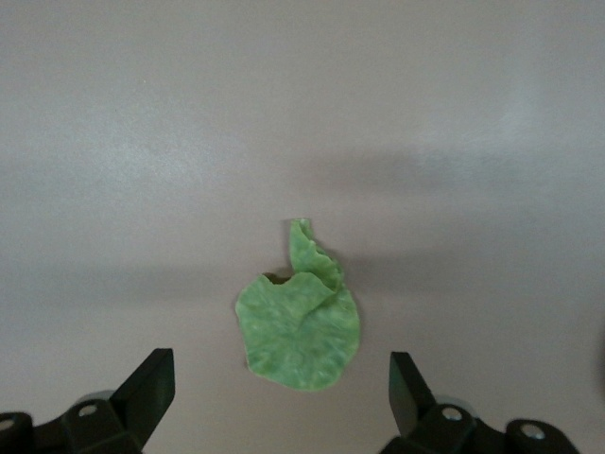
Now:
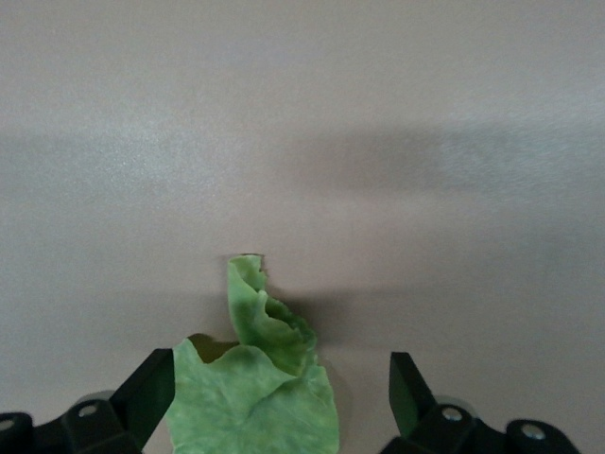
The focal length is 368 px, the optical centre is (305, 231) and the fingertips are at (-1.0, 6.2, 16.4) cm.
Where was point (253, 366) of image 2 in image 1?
[308, 286]
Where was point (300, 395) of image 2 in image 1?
[334, 308]
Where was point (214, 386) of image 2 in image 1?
[277, 305]
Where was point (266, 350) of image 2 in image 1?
[315, 277]
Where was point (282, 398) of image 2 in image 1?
[322, 312]
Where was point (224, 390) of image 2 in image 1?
[287, 305]
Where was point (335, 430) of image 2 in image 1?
[356, 330]
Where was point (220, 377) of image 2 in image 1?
[285, 297]
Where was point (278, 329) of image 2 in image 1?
[324, 262]
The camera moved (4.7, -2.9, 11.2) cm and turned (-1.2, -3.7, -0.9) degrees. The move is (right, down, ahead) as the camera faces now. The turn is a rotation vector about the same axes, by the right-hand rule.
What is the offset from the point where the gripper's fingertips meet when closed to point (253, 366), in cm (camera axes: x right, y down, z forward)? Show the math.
Same point in image 1: (308, 286)
Lens distortion: small
Corrected for the turn = (308, 286) rotated by (1.2, 3.7, 0.9) degrees = (331, 278)
Shift in y = 278 - 366 = -88 px
Pixels from centre = 278 - 231 = 47 px
Depth = (focal length * move down - pixels from centre * move ahead) / shift = (368 * (-2.9) - 47 * 11.2) / (-88) = (-1067.2 - 526.4) / (-88) = -1593.6 / (-88) = 18.1 cm
Right of the camera = (x - centre x) * depth / focal length = (253 - 305) * 18.1 / 368 = -2.6 cm
Down from the camera = (y - centre y) * depth / focal length = (366 - 231) * 18.1 / 368 = 6.6 cm
Offset = (right, down, depth) - fingertips = (-2.6, 6.6, 18.1) - (-1.0, 6.2, 16.4) = (-1.6, 0.4, 1.7) cm
Between the fingers? no
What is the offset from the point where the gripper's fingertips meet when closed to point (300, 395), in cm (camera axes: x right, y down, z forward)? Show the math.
Same point in image 1: (334, 308)
Lens distortion: small
Corrected for the turn = (334, 308) rotated by (1.2, 3.7, 0.9) degrees = (357, 301)
Shift in y = 301 - 395 = -94 px
Pixels from centre = 301 - 231 = 70 px
Depth = (focal length * move down - pixels from centre * move ahead) / shift = (368 * (-2.9) - 70 * 11.2) / (-94) = (-1067.2 - 784) / (-94) = -1851.2 / (-94) = 19.7 cm
Right of the camera = (x - centre x) * depth / focal length = (300 - 305) * 19.7 / 368 = -0.3 cm
Down from the camera = (y - centre y) * depth / focal length = (395 - 231) * 19.7 / 368 = 8.8 cm
Offset = (right, down, depth) - fingertips = (-0.3, 8.8, 19.7) - (-1.0, 6.2, 16.4) = (0.7, 2.6, 3.3) cm
Between the fingers? no
